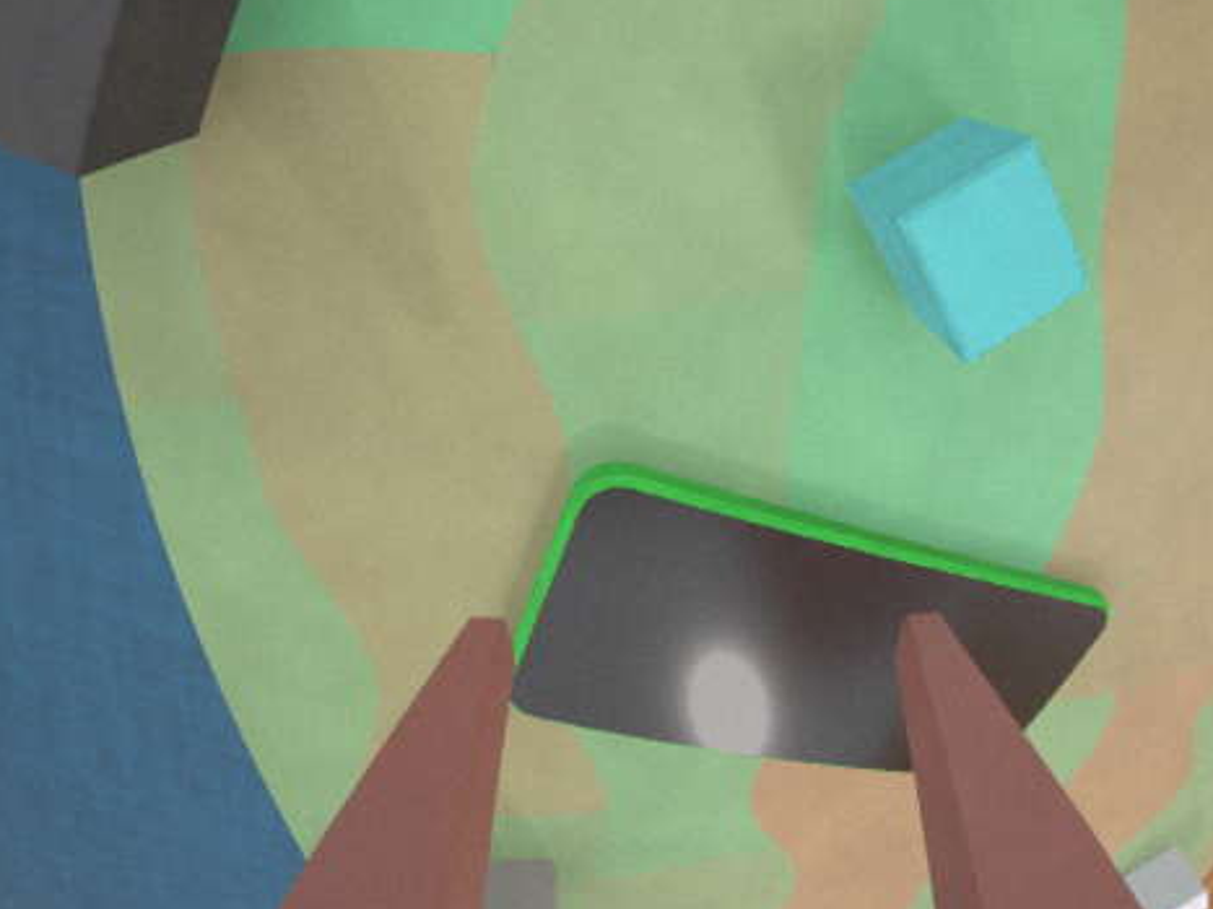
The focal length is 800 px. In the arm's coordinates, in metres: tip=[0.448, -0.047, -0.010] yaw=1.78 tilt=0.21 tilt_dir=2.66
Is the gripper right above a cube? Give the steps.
Cube: at (74, 9)
Spot straight below the gripper: (680, 519)
Error right in the picture ≈ -0.085 m
Error up in the picture ≈ 0.106 m
Picture right, in the arm's axes = (cos(yaw), sin(yaw)) = (cos(1.78), sin(1.78)) = (-0.208, 0.978)
Picture up, in the arm's axes = (-sin(yaw), cos(yaw)) = (-0.978, -0.208)
Move = error right · picture right + error up · picture up = -0.085 · (-0.208, 0.978) + 0.106 · (-0.978, -0.208) = (-0.086, -0.105) m
New position = tip + move = (0.448, -0.047) + (-0.086, -0.105) = (0.362, -0.152) m
Distance to move = √((-0.086)² + (-0.105)²) = 0.136 m
Lined up (within 0.02 m)? 0.136 ≥ 0.02, so no
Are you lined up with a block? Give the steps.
Block: at (972, 235)
Spot straight below the gripper: (680, 519)
Error right in the picture ≈ 0.046 m
Error up in the picture ≈ 0.063 m
Picture right, in the arm's axes = (cos(yaw), sin(yaw)) = (cos(1.78), sin(1.78)) = (-0.208, 0.978)
Picture up, in the arm's axes = (-sin(yaw), cos(yaw)) = (-0.978, -0.208)
Move = error right · picture right + error up · picture up = 0.046 · (-0.208, 0.978) + 0.063 · (-0.978, -0.208) = (-0.071, 0.032) m
New position = tip + move = (0.448, -0.047) + (-0.071, 0.032) = (0.377, -0.015) m
Distance to move = √((-0.071)² + 0.032²) = 0.078 m
Lined up (within 0.02 m)? 0.078 ≥ 0.02, so no
